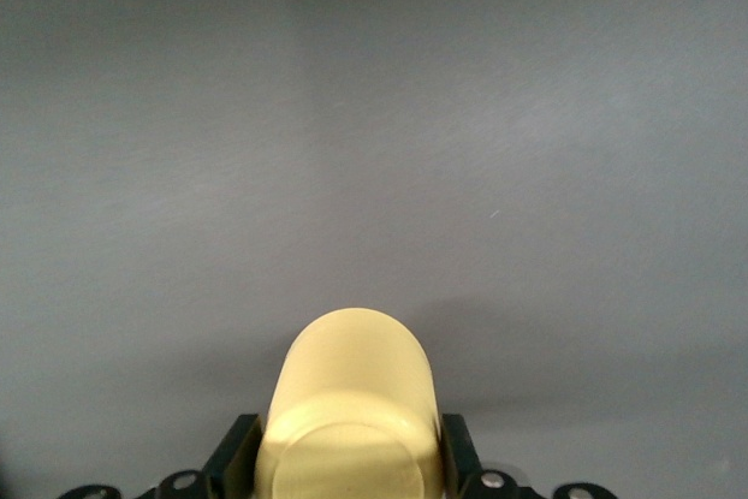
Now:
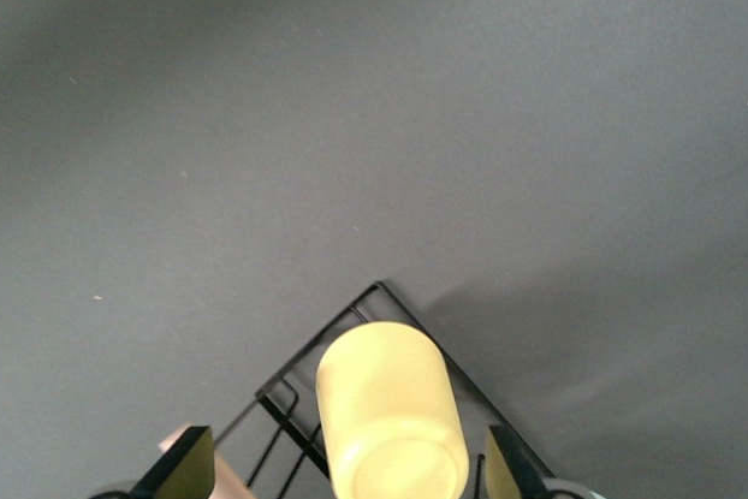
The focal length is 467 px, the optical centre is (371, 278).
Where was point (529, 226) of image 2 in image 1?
[123, 437]
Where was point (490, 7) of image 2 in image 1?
[144, 221]
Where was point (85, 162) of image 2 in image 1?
out of view
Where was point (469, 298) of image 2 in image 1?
[50, 479]
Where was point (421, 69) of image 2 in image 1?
[65, 249]
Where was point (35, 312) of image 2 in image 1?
out of view
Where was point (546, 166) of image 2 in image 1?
[153, 390]
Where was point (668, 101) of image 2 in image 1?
[275, 380]
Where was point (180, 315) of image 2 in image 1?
out of view
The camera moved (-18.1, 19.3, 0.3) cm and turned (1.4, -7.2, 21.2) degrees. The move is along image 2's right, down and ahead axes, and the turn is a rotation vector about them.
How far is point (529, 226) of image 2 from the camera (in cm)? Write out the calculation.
In image 1: (123, 437)
Lens distortion: small
Without the rotation = (123, 437) rotated by (-1.4, 7.2, -21.2) degrees = (262, 508)
Disparity in y = 508 - 226 = 282 px
Pixels from centre = 508 - 278 = 230 px
Depth = (focal length * move down - pixels from centre * move ahead) / disparity = (467 * 19.3 - 230 * 0.3) / 282 = (9013.1 - 69) / 282 = 8944.1 / 282 = 31.7 cm
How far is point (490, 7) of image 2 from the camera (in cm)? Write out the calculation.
In image 1: (144, 221)
Lens distortion: small
Without the rotation = (144, 221) rotated by (-1.4, 7.2, -21.2) degrees = (209, 306)
Disparity in y = 306 - 7 = 299 px
Pixels from centre = 306 - 278 = 28 px
Depth = (focal length * move down - pixels from centre * move ahead) / disparity = (467 * 19.3 - 28 * 0.3) / 299 = (9013.1 - 8.4) / 299 = 9004.7 / 299 = 30.1 cm
